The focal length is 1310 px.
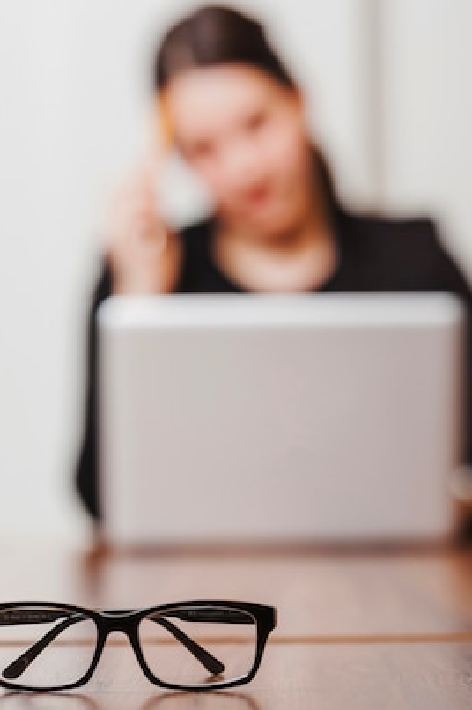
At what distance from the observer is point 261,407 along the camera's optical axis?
1.69 metres

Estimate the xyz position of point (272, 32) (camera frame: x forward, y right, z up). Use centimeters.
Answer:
(367, 10, 90)

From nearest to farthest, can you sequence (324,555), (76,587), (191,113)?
(76,587) → (324,555) → (191,113)

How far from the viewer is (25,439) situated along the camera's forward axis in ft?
12.4

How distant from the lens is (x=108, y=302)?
317cm

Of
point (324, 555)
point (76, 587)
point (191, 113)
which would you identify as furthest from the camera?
point (191, 113)

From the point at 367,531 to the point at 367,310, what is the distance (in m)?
0.28

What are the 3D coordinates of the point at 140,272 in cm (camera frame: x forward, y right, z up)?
(326, -24, 21)

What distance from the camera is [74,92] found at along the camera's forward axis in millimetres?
3705

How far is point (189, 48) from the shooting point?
10.6ft

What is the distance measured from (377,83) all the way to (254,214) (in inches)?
24.1

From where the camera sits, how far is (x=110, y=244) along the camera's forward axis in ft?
11.1

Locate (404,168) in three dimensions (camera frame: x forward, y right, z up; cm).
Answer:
(371, 47, 53)

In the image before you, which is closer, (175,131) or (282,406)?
(282,406)

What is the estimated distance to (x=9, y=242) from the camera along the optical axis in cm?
376

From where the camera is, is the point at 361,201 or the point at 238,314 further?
the point at 361,201

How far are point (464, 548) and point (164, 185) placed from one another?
217 cm

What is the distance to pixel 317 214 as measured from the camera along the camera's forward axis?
346cm

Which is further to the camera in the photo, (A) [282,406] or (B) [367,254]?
(B) [367,254]

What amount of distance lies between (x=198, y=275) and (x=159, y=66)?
21.2 inches

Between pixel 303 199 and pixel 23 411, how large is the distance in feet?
3.37

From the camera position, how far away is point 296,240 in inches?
135

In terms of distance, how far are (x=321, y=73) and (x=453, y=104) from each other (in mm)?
382
